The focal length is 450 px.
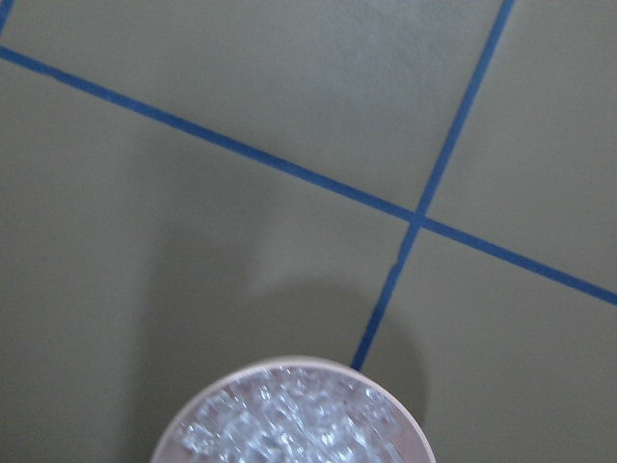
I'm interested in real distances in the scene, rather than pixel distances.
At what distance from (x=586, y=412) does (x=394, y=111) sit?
32.6 cm

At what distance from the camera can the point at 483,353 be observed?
0.40 metres

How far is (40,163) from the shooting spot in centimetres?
38.8

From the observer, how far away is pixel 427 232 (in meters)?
0.40

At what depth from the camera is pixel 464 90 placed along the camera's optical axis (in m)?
0.40

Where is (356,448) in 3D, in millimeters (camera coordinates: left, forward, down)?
(-36, 344, 168)

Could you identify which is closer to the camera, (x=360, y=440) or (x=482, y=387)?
(x=360, y=440)

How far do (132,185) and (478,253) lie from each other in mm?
313

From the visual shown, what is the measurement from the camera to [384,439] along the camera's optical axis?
35.0 centimetres

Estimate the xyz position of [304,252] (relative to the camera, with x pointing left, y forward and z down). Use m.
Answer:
(0.005, 0.396, 0.020)

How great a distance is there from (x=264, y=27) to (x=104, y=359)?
32.4cm

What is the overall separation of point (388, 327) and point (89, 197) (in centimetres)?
28.7

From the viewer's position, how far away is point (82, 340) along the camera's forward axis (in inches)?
15.39

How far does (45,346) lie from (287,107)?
11.77 inches

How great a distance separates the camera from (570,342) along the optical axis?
0.41 metres

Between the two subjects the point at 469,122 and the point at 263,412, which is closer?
the point at 263,412

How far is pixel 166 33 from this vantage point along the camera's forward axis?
390 millimetres

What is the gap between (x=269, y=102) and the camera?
39.3 cm

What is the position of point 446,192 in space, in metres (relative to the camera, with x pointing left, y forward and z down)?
(-0.123, 0.399, -0.034)

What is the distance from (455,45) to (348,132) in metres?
0.12

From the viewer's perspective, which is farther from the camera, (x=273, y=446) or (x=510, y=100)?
(x=510, y=100)
